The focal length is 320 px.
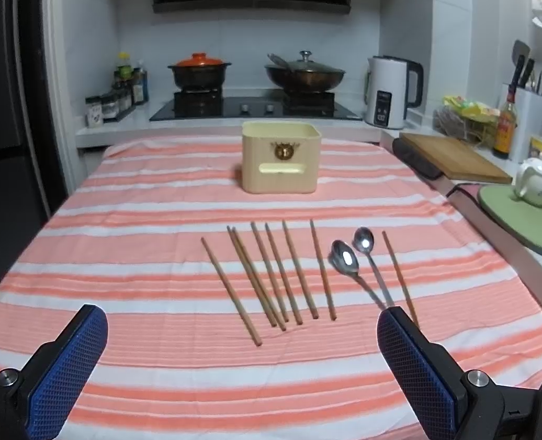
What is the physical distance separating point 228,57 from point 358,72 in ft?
2.10

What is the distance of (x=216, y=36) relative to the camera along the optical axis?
1.31 meters

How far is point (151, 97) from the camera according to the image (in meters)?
1.41

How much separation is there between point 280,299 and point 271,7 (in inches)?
54.22

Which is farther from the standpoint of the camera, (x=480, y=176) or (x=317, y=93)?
(x=317, y=93)

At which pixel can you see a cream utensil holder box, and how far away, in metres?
(280, 156), 0.642 metres

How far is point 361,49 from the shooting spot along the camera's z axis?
1390mm

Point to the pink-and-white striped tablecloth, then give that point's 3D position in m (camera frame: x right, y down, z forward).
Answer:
[190, 372], at (-0.081, 0.160, 0.305)

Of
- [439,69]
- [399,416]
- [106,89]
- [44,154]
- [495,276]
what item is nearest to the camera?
[399,416]

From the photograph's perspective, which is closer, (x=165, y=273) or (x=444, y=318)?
(x=444, y=318)

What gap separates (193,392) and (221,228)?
0.31 meters

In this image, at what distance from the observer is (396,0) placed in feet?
3.65

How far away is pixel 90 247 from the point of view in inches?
18.97

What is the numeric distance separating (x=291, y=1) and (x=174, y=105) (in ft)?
2.49

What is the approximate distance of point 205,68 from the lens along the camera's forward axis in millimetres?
1081

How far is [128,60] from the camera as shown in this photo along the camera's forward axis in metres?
1.25

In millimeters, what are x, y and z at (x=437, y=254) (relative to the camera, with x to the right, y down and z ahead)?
(288, 59, 504)

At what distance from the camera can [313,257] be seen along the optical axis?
49.5 cm

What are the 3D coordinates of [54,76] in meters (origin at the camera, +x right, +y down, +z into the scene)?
(-0.642, -0.438, 0.743)
